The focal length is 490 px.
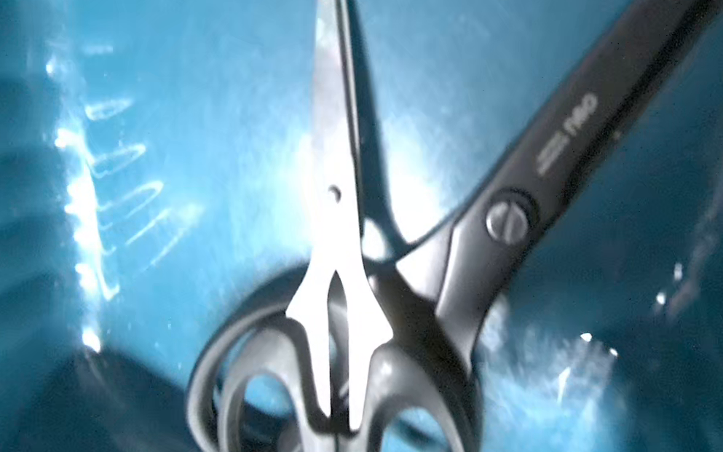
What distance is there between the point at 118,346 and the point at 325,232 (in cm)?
7.8

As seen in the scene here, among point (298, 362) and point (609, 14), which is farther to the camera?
point (298, 362)

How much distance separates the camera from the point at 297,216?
0.107 meters

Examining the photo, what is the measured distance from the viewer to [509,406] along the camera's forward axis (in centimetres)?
11.2

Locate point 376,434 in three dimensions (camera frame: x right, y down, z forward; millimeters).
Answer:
(4, 42, 106)

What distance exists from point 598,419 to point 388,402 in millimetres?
47

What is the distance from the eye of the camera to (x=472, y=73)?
87mm

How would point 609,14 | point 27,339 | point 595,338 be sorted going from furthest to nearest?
point 27,339, point 595,338, point 609,14

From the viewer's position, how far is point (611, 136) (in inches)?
3.30

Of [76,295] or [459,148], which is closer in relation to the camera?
[459,148]

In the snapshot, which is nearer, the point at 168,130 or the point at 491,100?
the point at 491,100

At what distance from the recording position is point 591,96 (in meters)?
0.082

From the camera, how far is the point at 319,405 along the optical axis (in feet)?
0.358

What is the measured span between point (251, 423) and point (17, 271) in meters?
0.068

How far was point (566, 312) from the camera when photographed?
100mm

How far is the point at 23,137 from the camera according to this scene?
0.119 m

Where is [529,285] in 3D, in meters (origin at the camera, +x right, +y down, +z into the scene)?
(0.036, 0.012, 0.100)

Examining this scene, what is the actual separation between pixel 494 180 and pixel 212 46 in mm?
61

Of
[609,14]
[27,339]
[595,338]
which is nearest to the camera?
[609,14]

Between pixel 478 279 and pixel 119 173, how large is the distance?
8.6 centimetres

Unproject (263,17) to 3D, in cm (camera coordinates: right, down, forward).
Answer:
(-1.8, -3.7, 9.3)

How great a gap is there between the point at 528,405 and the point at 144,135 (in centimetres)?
10.4

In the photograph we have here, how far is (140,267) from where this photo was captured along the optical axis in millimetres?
129
